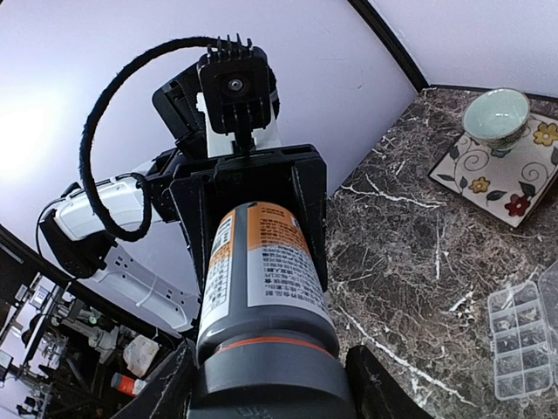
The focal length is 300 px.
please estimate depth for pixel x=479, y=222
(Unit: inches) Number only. 14.3
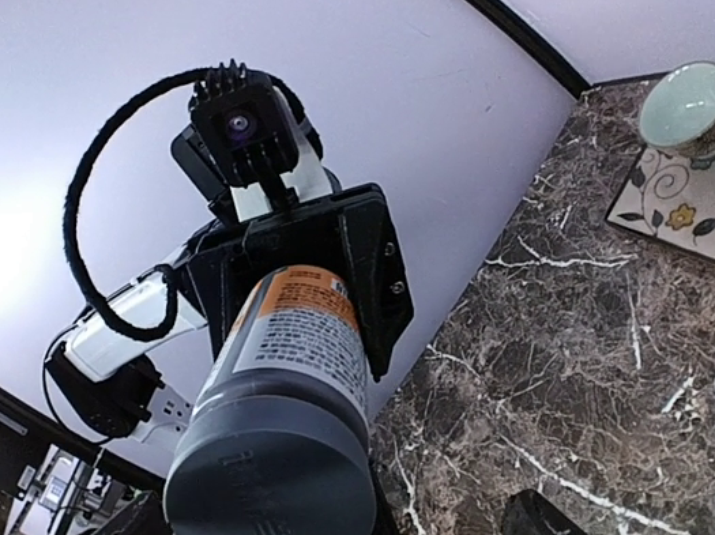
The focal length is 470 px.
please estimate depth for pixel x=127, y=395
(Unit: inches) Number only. 17.3
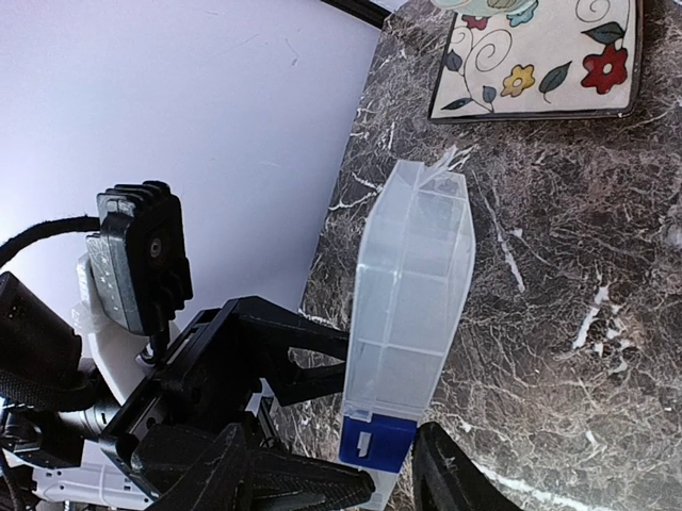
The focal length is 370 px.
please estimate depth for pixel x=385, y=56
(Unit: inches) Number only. 19.4
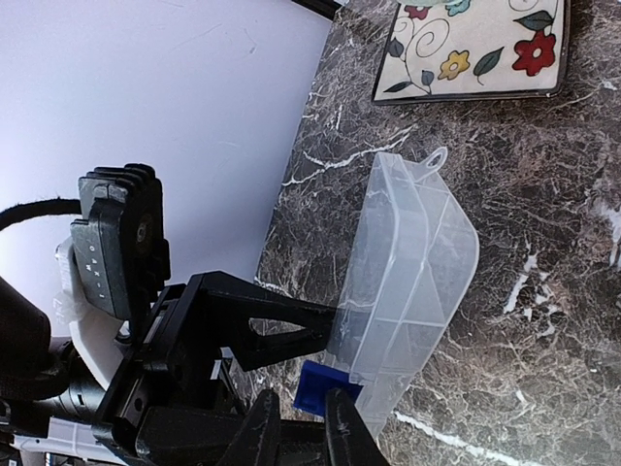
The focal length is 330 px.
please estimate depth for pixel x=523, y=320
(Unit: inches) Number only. 6.2
